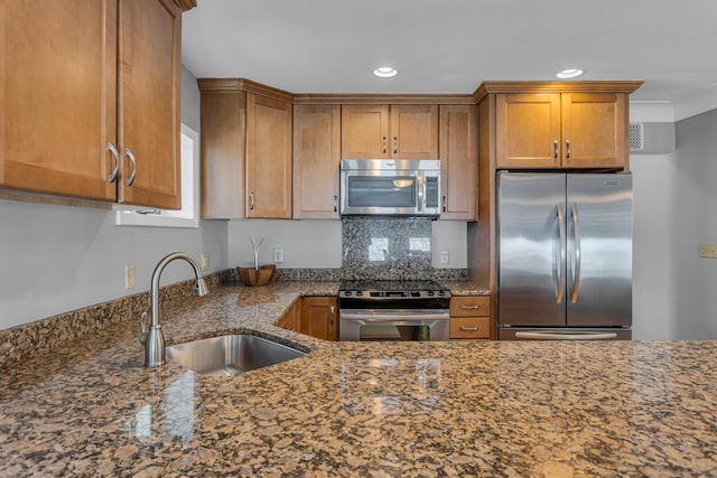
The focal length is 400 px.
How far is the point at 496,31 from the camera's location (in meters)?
2.06

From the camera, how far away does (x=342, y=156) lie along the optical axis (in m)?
3.04

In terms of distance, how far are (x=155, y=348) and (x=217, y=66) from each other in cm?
197

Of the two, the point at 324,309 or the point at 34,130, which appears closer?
the point at 34,130

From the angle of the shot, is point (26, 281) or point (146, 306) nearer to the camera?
point (26, 281)

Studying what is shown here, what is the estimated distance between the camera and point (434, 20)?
6.40 ft

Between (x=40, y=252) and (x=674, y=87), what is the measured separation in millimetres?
3830

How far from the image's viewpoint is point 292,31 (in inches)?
81.3

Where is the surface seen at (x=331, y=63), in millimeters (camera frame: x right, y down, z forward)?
(-168, -1078, 2453)

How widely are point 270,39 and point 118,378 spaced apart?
5.96 ft

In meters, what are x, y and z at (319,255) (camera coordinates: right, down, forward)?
(-0.33, 0.14, 3.44)

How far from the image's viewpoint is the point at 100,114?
42.5 inches

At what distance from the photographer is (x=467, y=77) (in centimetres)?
269

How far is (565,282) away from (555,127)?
1097 mm

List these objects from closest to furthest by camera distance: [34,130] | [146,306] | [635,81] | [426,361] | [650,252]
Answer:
[34,130], [426,361], [146,306], [635,81], [650,252]

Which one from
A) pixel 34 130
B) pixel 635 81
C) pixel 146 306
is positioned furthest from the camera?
pixel 635 81

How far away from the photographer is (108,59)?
1117 millimetres

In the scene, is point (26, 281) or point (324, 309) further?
point (324, 309)

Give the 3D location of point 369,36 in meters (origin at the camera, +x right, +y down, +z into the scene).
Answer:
(0.06, -1.07, 2.11)

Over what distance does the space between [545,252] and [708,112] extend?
1854 millimetres

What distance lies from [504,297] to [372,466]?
2333 mm

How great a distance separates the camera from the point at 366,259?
3.43m

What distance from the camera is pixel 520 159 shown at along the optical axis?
2.84 m
